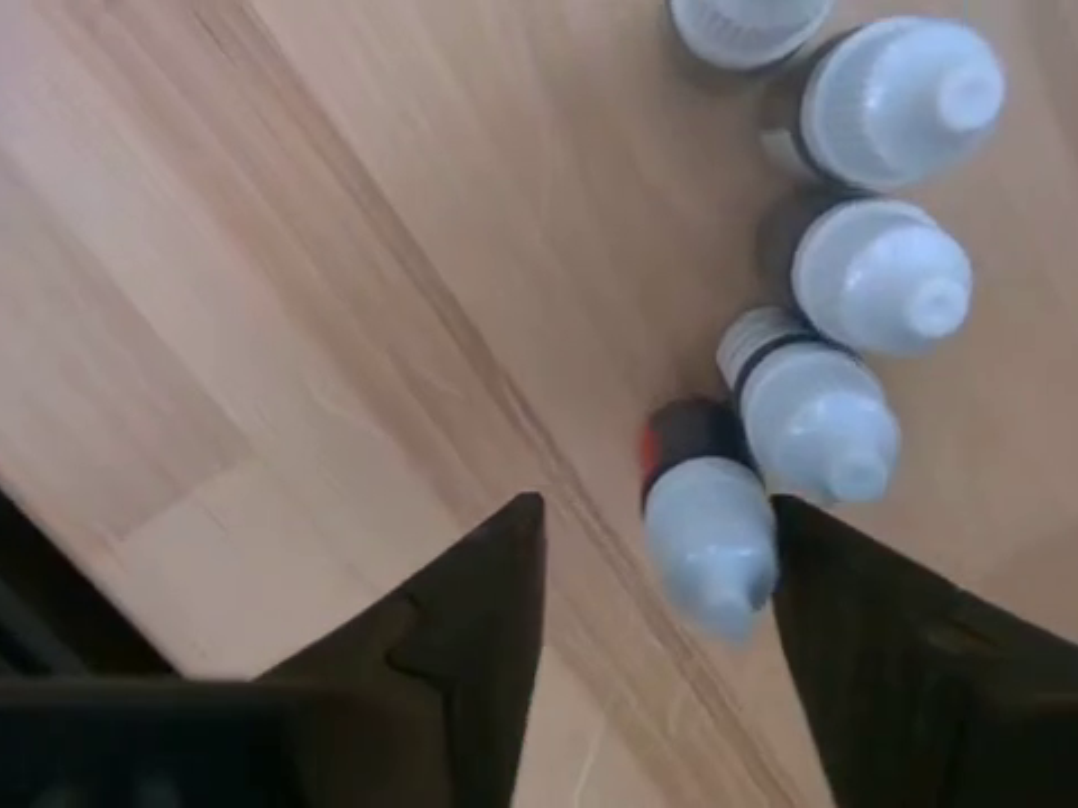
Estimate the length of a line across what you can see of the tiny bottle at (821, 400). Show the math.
Physical span ≈ 1.6 cm
Edges: (746, 434), (874, 378)
Span in the image = √((874 − 746)² + (434 − 378)²) = 140 px
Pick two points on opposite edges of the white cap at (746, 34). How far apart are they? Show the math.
Physical span ≈ 1.4 cm
Edges: (679, 34), (811, 34)
Span in the image = 811 − 679 = 132 px
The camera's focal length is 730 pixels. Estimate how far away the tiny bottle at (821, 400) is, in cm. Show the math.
Depth = focal length × physical span ÷ span in the image = 730 × 1.6 ÷ 140 = 8.3 cm
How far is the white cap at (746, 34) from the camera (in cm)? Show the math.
Depth = focal length × physical span ÷ span in the image = 730 × 1.4 ÷ 132 = 7.7 cm
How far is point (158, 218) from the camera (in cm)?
11.5
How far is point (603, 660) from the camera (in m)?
0.142
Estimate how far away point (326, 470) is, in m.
0.129
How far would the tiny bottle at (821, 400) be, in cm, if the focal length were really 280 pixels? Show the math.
Depth = focal length × physical span ÷ span in the image = 280 × 1.6 ÷ 140 = 3.2 cm
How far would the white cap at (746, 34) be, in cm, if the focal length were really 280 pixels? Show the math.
Depth = focal length × physical span ÷ span in the image = 280 × 1.4 ÷ 132 = 3.0 cm
